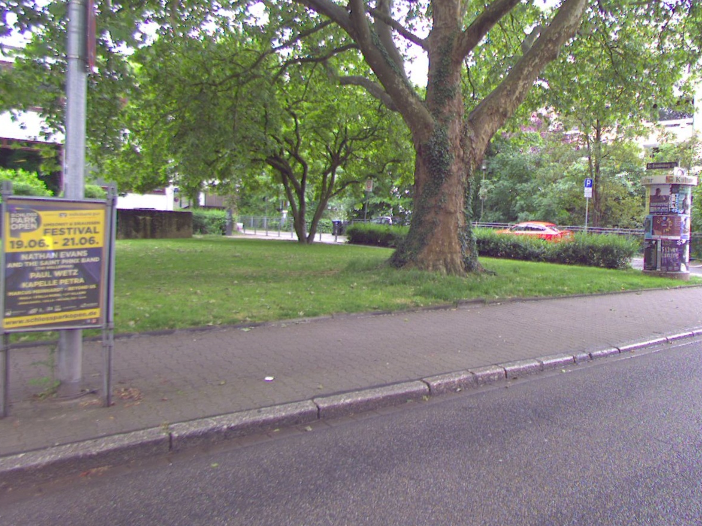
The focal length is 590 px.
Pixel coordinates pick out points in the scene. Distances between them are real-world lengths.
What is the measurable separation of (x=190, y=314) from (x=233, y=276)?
4096mm

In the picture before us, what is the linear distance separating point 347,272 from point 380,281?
52.0 inches

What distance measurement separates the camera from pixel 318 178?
31461 mm

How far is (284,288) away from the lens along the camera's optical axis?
10244 mm

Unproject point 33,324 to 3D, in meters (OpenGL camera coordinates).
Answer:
(-2.24, -0.42, -4.60)

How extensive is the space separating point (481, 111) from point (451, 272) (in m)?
3.53

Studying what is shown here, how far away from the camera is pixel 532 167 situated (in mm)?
33623

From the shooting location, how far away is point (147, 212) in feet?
88.4

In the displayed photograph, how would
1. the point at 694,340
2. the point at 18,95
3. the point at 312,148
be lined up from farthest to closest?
the point at 312,148 → the point at 18,95 → the point at 694,340

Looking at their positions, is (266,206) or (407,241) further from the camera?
(266,206)

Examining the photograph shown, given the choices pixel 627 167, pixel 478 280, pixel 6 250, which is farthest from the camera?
pixel 627 167

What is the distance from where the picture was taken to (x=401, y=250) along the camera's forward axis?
12.3 m

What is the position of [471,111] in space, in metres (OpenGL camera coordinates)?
(2.64, 3.20, -12.74)

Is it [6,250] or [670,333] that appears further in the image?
[670,333]

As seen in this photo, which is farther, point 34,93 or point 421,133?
point 34,93

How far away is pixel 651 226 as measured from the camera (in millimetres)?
15662

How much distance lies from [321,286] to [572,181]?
30.2m

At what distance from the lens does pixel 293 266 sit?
13.9 metres

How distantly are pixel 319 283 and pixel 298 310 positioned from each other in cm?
239

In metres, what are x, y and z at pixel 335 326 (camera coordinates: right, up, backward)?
(-0.18, -0.80, -7.97)

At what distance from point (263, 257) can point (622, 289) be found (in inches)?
372

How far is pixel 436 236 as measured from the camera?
39.6ft

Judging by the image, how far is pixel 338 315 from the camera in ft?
28.2
